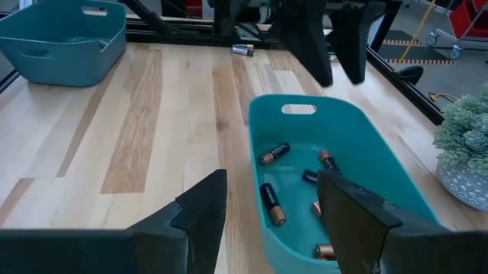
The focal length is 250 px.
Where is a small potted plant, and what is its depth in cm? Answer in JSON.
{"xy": [461, 133], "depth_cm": 30.0}
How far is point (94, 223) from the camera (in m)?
0.24
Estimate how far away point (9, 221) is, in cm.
23.6
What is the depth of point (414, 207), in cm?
22.2
